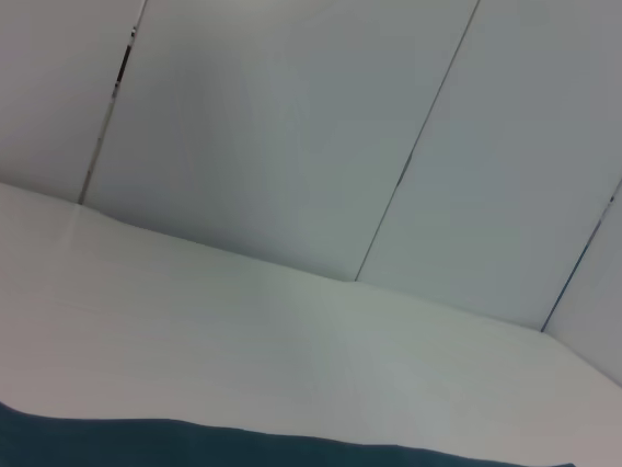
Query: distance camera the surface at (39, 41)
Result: About 29.3 in from the camera.
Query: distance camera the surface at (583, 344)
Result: About 42.4 in from the camera.
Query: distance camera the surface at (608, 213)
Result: About 43.0 in from the camera.
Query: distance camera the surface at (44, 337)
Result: About 19.5 in from the camera.
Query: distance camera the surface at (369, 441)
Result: About 21.2 in from the camera.
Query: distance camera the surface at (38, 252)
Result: About 25.0 in from the camera.
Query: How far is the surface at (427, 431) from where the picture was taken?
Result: 23.6 in from the camera.
